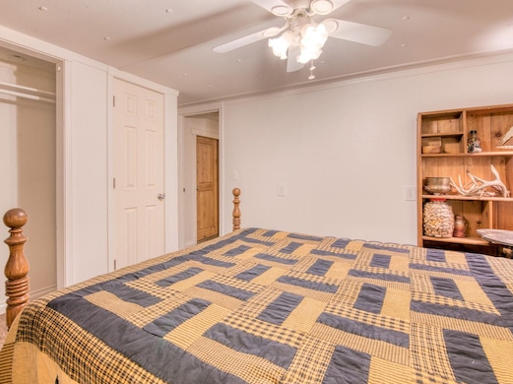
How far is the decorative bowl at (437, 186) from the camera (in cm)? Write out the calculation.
Endpoints: (423, 186), (451, 186)
Real span ≈ 24.7 cm
Span in pixels = 451 - 423 = 28 px
Focal length ≈ 280 px
Distance from the camera = focal length × real span / span in pixels = 280 × 24.7 / 28 = 247.0 cm
